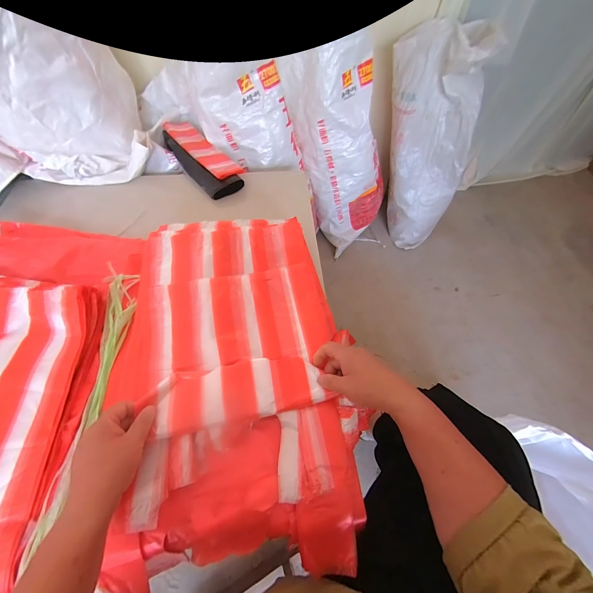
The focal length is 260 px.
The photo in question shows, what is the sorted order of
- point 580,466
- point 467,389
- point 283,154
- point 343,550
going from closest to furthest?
point 343,550 → point 580,466 → point 283,154 → point 467,389

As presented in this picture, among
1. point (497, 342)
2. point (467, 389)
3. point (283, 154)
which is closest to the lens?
point (283, 154)

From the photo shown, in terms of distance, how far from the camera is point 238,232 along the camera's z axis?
0.509 m

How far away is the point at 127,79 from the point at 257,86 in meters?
0.355

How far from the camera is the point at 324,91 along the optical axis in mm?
700

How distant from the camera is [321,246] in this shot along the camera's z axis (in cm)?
112.8

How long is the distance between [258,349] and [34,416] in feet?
1.111

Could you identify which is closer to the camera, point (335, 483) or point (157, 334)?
point (335, 483)

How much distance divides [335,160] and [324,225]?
0.265 metres

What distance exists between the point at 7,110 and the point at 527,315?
1.597 metres

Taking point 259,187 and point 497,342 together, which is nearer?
point 259,187

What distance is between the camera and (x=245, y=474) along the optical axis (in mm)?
371

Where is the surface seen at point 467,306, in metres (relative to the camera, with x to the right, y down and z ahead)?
(0.655, 0.039, 0.997)

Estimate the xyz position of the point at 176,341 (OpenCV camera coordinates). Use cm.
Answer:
(-19.8, 7.3, 42.7)

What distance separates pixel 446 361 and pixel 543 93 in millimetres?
1158

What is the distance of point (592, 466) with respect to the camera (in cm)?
47.4

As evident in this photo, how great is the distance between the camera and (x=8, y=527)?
0.329 meters

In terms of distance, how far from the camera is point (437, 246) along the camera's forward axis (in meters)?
1.145

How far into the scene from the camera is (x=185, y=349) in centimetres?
42.1

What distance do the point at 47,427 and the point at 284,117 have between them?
835 mm

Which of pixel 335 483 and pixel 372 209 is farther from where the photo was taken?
pixel 372 209

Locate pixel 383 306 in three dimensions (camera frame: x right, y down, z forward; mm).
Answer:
(339, 39, 1017)

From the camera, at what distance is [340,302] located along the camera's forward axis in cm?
106.9
